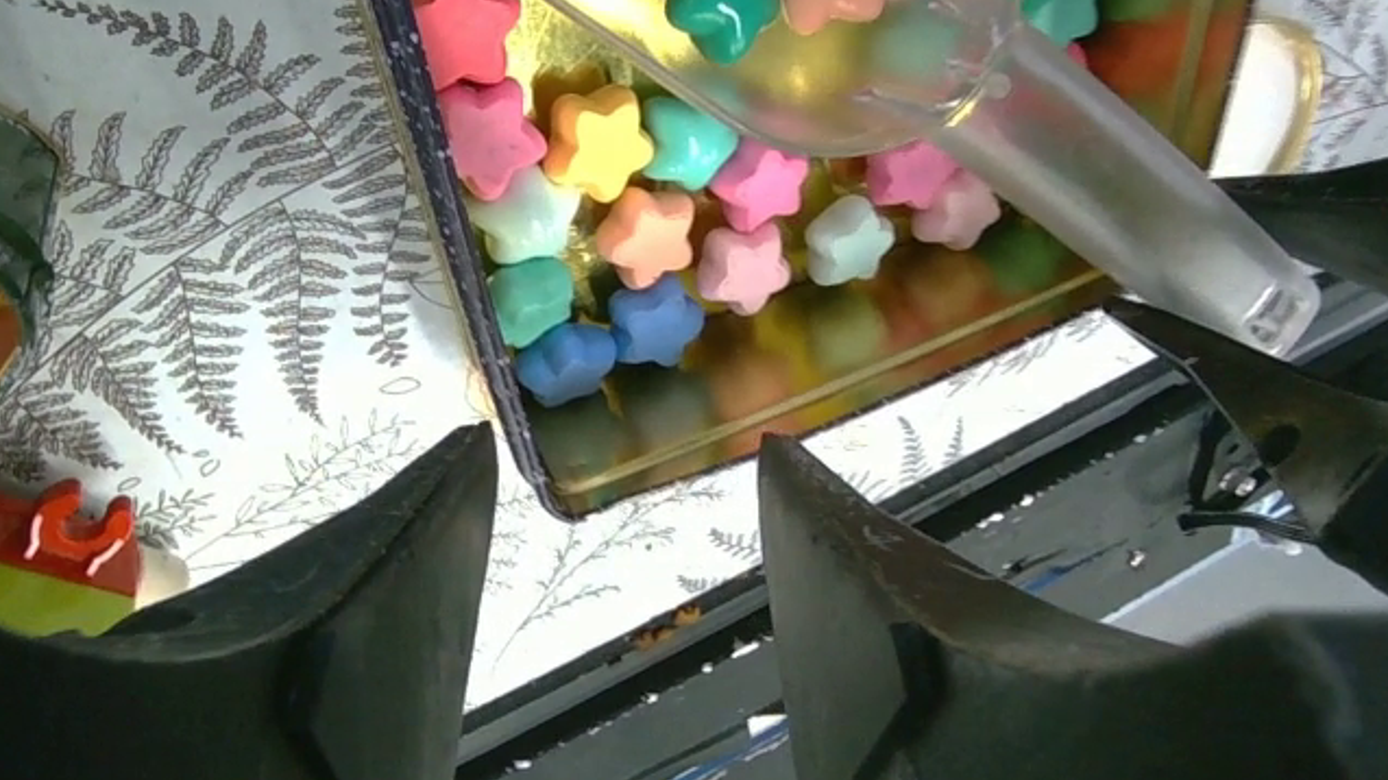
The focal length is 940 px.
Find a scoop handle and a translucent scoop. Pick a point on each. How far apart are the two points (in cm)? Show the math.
Scoop handle: pixel (1044, 133), depth ≈ 16.2 cm
Translucent scoop: pixel (942, 72), depth ≈ 15.5 cm
Difference in the image plane ≈ 2.2 cm
Depth difference = 16.2 - 15.5 = 0.7 cm
Total distance = √(difference in the image plane² + depth difference²) = √(2.2² + 0.7²) = 2.3 cm
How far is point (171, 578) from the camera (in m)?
0.202
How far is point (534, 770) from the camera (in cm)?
32.8
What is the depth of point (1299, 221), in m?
0.175
